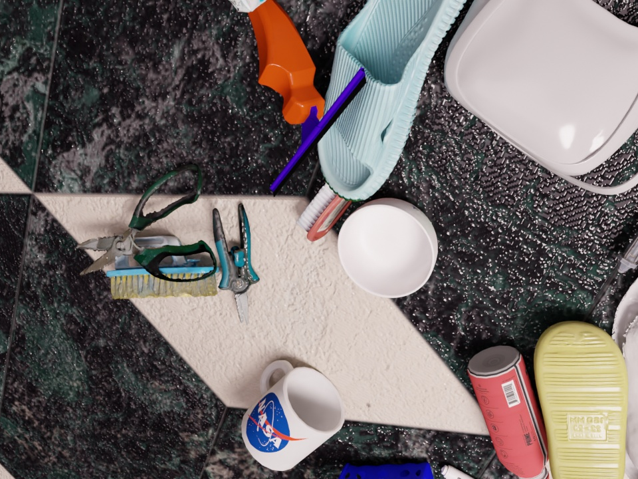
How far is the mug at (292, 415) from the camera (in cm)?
75.2
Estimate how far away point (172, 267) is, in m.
0.709
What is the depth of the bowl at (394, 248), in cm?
65.1
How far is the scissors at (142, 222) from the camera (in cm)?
71.3
